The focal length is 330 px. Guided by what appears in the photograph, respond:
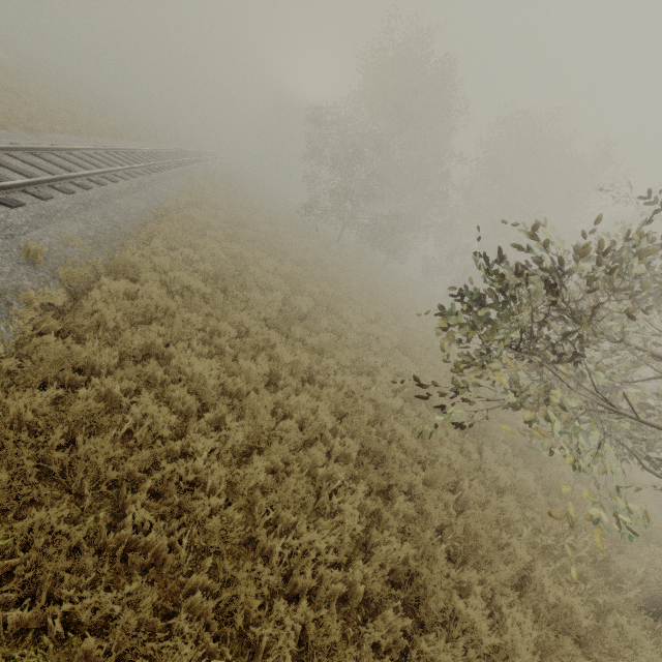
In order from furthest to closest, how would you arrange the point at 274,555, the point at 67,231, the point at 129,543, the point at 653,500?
the point at 653,500
the point at 67,231
the point at 274,555
the point at 129,543

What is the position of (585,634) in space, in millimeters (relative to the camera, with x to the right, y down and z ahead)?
(4258, 5070, 5527)

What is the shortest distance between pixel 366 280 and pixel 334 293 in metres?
7.95

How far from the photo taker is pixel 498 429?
10.3m

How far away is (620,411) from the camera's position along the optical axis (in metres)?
5.11

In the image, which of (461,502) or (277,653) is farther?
(461,502)

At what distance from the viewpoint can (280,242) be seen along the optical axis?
19.1 m

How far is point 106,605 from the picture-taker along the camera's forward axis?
2.82m

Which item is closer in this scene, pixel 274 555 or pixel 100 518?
pixel 100 518

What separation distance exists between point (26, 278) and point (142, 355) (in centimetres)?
217

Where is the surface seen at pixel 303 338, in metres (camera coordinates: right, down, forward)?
(-0.84, 0.24, 10.15)

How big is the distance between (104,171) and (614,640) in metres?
18.1

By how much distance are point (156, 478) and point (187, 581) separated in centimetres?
134

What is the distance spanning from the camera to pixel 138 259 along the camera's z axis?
330 inches

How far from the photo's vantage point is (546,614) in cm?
520

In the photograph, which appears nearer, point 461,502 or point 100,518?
point 100,518

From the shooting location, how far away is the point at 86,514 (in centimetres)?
358

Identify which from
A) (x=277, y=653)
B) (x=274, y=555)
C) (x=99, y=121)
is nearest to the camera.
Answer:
(x=277, y=653)

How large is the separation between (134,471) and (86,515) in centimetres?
60

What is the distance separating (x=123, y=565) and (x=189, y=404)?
2.38 m

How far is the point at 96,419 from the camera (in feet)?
13.5

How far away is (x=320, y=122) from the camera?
1052 inches
